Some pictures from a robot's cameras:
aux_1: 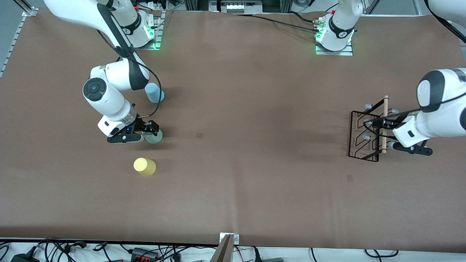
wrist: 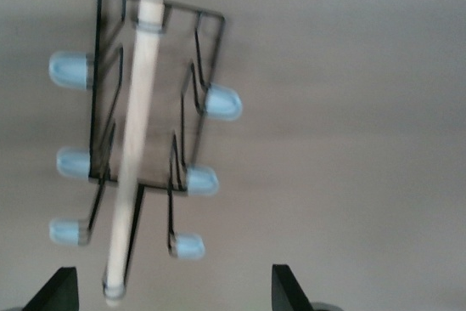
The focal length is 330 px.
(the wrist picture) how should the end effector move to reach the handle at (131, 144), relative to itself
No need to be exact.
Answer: Left by 3 cm, up by 6 cm, forward by 6 cm
